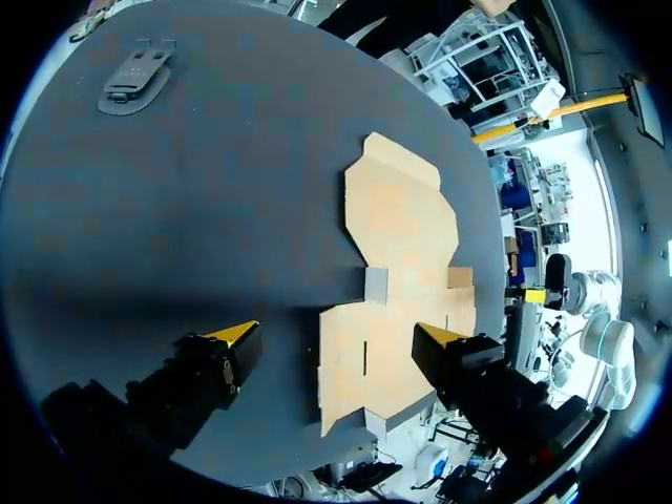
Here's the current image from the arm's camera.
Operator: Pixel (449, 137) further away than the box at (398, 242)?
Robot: Yes.
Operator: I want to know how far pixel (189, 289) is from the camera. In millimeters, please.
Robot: 145 millimetres.
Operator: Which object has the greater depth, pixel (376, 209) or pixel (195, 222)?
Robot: Pixel (376, 209).
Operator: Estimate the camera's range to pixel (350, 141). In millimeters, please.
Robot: 258 millimetres.
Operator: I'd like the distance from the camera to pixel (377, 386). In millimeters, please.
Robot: 235 millimetres.
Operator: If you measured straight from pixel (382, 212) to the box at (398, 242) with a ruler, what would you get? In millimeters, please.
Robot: 44 millimetres.
